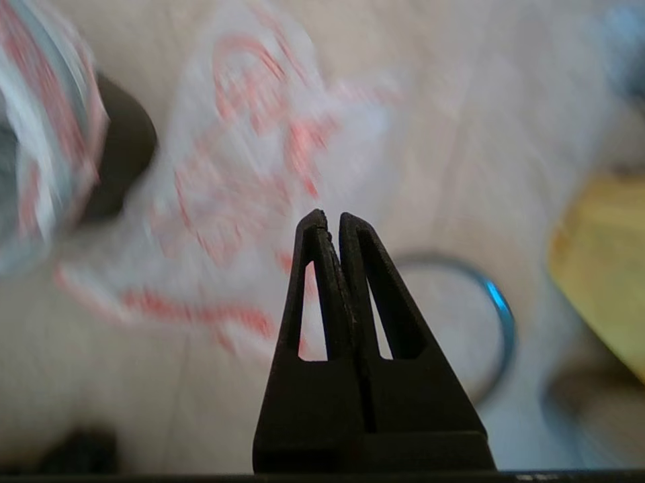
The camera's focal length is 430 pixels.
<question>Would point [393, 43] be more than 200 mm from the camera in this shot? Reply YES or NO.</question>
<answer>YES</answer>
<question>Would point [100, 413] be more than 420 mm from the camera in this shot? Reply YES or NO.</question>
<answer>YES</answer>
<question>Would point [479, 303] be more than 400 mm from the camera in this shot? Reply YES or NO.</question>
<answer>YES</answer>
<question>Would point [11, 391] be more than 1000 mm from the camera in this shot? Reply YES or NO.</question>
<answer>NO</answer>
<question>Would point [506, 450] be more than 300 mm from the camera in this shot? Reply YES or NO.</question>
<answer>YES</answer>
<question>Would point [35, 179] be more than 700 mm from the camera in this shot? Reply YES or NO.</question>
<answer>NO</answer>
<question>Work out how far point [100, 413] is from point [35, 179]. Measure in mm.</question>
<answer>442 mm</answer>
